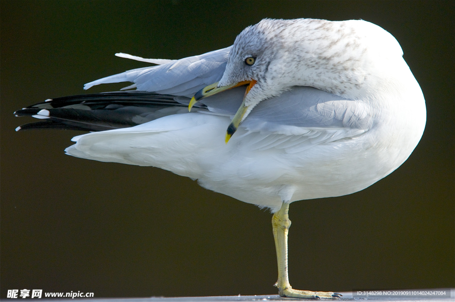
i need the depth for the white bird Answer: 55.8 cm
